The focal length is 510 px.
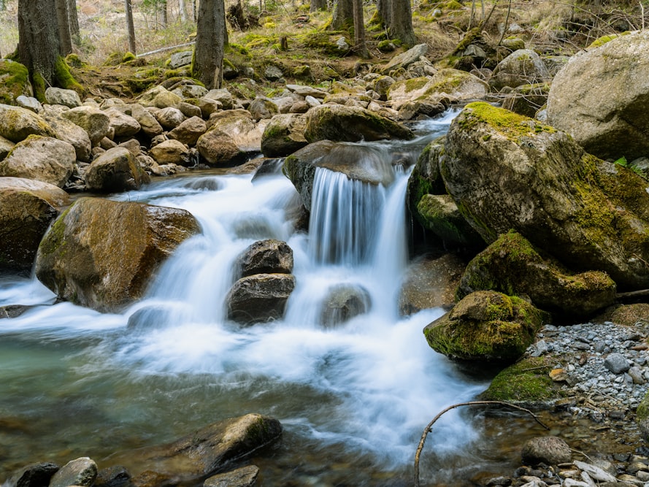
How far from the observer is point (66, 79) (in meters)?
14.1

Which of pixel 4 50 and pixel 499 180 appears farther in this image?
pixel 4 50

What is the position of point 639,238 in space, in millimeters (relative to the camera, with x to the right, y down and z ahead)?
(2905, -47, 4755)

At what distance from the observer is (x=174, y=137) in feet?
41.9

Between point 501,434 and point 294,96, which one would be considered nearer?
point 501,434

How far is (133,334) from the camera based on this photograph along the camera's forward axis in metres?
5.90

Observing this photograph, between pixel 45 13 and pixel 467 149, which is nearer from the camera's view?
pixel 467 149

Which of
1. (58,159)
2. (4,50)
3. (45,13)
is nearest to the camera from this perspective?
(58,159)

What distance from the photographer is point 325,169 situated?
7.51 meters

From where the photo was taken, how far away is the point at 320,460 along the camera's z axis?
3.50 m

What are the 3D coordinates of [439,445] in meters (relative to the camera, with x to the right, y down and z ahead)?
(0.80, 1.40, 3.55)

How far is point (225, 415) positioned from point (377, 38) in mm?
20674

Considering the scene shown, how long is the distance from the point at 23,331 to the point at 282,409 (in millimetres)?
3807

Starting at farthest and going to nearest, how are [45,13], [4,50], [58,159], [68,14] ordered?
[4,50]
[68,14]
[45,13]
[58,159]

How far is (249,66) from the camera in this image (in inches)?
731

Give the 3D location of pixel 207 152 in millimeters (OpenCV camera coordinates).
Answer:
(-2803, -2188, 12116)

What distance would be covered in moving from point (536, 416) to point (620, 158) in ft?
10.4

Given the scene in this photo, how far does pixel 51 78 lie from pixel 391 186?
11.4 meters

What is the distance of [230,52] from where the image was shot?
1849 cm

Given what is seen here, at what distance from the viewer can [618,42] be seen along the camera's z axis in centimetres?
523

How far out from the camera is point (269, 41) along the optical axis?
2246 cm

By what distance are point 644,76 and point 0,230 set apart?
27.5 feet

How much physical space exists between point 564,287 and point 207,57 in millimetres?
14465
